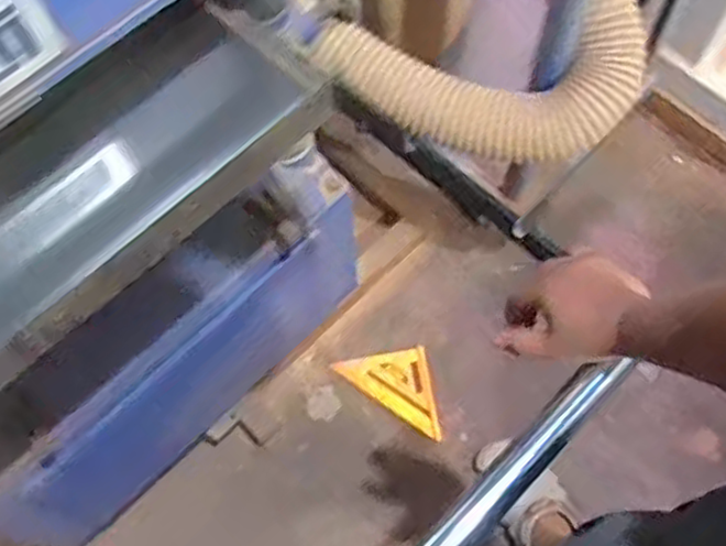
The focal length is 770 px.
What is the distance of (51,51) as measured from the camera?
27.50 inches

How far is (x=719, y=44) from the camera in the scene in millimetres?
1666

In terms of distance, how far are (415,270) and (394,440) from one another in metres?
0.362

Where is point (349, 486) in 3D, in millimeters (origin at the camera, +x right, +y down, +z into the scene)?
(-25, 391, 1410)

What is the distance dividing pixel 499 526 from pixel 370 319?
0.483 metres

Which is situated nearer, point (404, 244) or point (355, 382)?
point (355, 382)

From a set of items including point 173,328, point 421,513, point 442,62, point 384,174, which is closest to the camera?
point 173,328

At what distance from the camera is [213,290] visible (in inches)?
43.75

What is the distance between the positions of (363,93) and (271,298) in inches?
14.81

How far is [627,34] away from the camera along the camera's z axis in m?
1.101

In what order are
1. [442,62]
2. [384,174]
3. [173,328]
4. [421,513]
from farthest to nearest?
[442,62]
[384,174]
[421,513]
[173,328]

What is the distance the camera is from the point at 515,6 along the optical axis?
1.717 m

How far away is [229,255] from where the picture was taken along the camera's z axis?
43.11 inches

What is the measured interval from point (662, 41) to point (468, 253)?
589mm

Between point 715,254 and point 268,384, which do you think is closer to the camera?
point 268,384

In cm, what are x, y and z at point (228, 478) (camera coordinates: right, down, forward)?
(-24.7, 37.6, 140.6)

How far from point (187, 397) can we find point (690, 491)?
905 millimetres

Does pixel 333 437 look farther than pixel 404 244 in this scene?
No

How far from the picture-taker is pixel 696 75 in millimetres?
1568

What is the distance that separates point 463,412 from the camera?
1.513m

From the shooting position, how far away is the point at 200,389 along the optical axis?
133.5 centimetres

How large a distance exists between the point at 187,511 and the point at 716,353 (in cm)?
109.3

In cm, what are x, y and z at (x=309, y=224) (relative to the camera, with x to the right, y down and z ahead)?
(-8.1, -7.4, 116.3)
